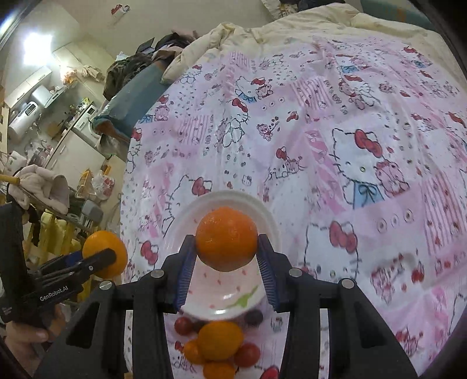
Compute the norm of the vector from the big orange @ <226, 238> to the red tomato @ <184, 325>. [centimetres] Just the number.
20.6
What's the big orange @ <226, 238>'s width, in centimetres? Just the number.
4.0
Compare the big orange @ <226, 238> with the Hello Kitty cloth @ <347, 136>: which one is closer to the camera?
big orange
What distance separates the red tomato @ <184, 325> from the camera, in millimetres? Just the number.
207
